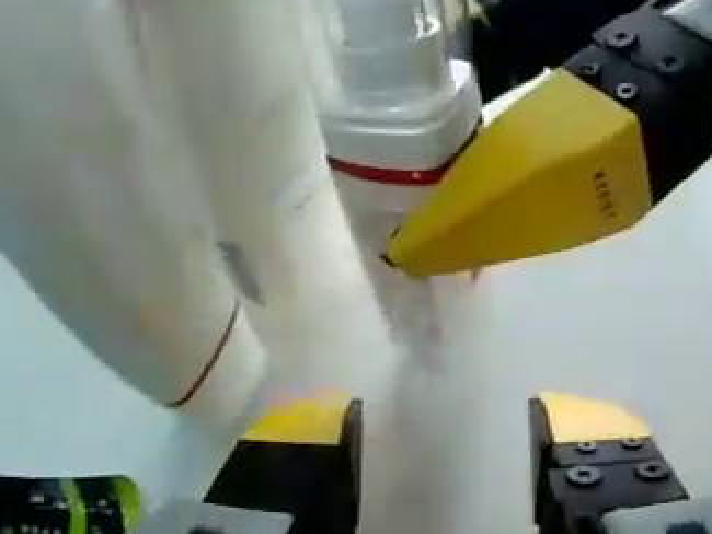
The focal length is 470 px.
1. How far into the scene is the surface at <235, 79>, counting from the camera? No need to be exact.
Approximately 9 centimetres.
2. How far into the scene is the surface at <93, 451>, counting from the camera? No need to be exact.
Approximately 13 centimetres.
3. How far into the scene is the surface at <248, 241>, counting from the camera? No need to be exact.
Approximately 12 centimetres.
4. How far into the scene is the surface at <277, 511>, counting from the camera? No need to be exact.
Approximately 7 centimetres.
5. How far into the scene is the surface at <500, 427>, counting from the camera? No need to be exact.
Approximately 13 centimetres.
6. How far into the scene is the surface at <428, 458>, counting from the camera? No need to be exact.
Approximately 13 centimetres.
